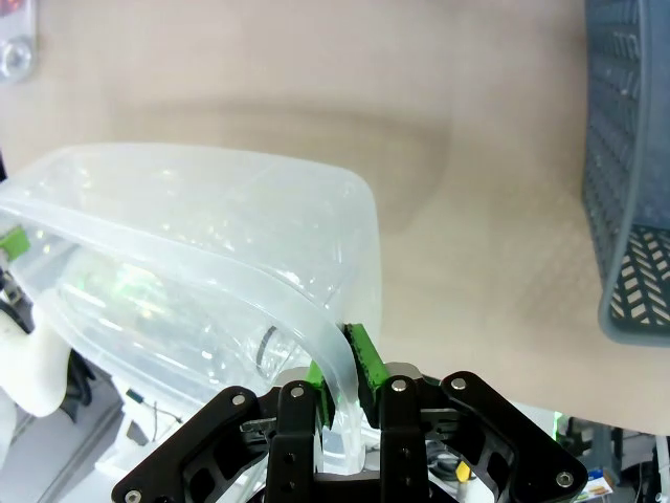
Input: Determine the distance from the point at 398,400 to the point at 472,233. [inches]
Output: Around 8.7 inches.
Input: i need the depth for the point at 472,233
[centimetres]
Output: Around 29.1 centimetres.
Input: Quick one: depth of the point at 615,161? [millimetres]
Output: Around 149 millimetres.
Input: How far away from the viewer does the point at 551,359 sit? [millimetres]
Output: Around 329 millimetres.
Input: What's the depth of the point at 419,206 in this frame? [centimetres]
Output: Around 29.7 centimetres.
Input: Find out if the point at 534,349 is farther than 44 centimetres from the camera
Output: No.
